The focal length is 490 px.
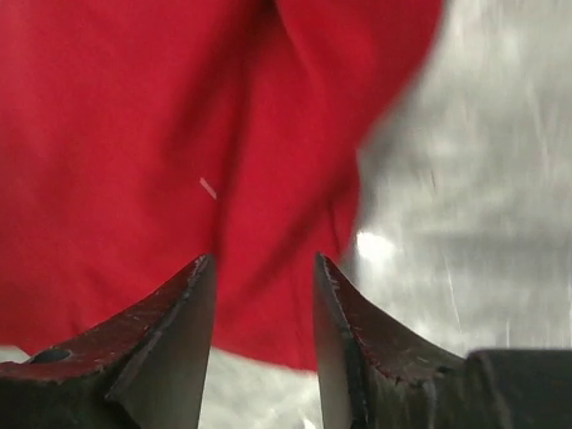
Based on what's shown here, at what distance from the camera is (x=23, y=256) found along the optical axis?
27.2 centimetres

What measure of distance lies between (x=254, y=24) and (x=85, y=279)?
0.157 metres

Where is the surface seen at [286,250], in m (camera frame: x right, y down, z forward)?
(0.000, 0.015, 0.208)

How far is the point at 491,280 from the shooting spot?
0.641ft

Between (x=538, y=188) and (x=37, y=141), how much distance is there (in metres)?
0.225

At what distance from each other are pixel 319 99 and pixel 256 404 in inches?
6.28

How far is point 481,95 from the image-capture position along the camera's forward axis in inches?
7.17

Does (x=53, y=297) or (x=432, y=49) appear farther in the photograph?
(x=53, y=297)

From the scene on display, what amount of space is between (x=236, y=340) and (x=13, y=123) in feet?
0.516

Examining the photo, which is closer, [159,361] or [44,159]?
[159,361]

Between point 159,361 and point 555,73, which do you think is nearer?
point 159,361

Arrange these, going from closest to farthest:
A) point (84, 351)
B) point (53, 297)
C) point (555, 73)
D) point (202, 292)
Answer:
point (84, 351), point (202, 292), point (555, 73), point (53, 297)

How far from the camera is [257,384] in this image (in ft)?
0.824

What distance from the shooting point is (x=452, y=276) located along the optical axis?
0.201 m

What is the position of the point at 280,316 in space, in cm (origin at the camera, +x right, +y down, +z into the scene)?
(-0.3, 4.7, 22.5)

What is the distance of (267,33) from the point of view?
7.52 inches

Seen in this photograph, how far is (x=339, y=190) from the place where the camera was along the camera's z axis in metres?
0.199

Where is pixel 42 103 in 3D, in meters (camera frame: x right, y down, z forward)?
(-0.118, -0.054, 0.233)

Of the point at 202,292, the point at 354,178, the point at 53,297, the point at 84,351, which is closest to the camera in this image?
the point at 84,351

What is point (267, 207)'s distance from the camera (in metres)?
0.200

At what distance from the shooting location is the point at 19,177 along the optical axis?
25.3cm

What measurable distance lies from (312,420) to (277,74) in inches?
6.51
